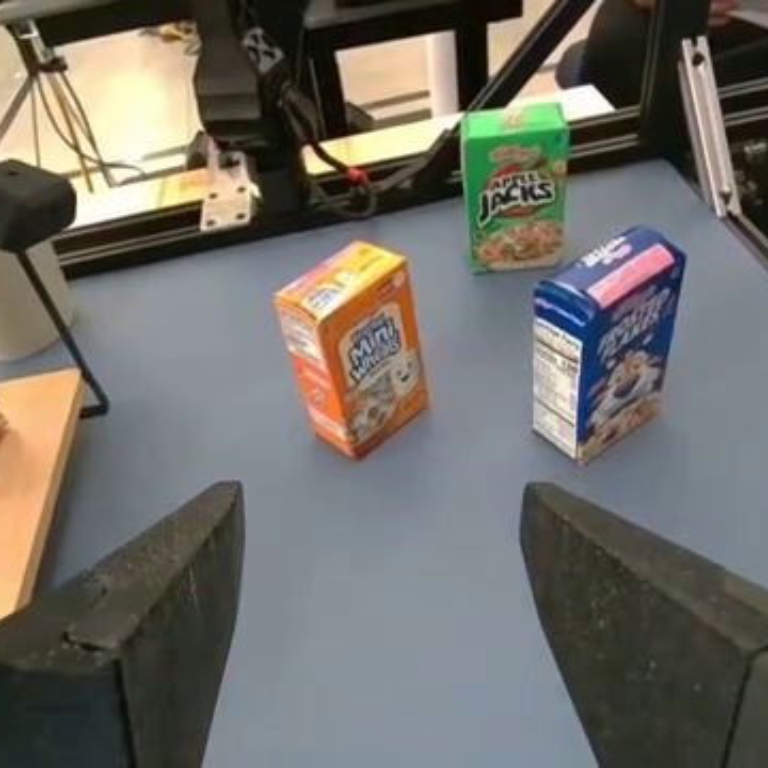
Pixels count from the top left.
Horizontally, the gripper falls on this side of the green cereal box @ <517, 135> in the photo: left
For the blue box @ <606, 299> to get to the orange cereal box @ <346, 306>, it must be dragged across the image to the left.
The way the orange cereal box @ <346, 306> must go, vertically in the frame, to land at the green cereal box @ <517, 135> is up.
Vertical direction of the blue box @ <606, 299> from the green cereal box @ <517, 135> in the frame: down
